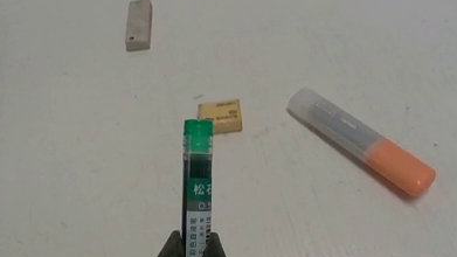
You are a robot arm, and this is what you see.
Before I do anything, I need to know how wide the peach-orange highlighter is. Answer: ~2.3 centimetres.
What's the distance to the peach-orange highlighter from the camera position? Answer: ~30.9 centimetres.
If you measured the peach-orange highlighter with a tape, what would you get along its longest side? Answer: ~11.8 centimetres.
